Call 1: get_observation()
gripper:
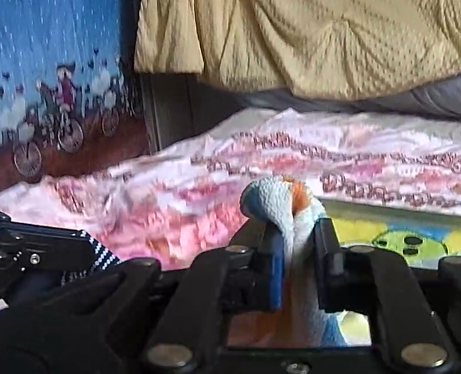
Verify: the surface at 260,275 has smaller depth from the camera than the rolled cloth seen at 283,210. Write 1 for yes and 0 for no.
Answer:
1
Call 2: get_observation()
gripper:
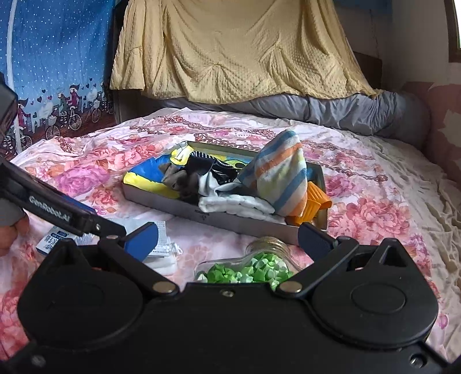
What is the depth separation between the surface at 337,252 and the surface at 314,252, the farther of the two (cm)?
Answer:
about 2.8 centimetres
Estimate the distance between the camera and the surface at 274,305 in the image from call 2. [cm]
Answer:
about 4.9 centimetres
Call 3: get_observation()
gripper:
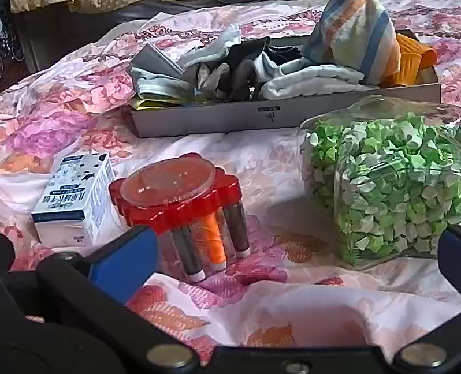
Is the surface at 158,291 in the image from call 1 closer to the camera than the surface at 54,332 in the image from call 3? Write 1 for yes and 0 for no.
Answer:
0
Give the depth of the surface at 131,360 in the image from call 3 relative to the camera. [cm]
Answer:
about 6.4 centimetres
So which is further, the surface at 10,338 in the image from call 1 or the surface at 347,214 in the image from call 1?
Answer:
the surface at 347,214 in the image from call 1
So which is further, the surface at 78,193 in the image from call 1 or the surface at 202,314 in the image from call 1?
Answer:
the surface at 78,193 in the image from call 1
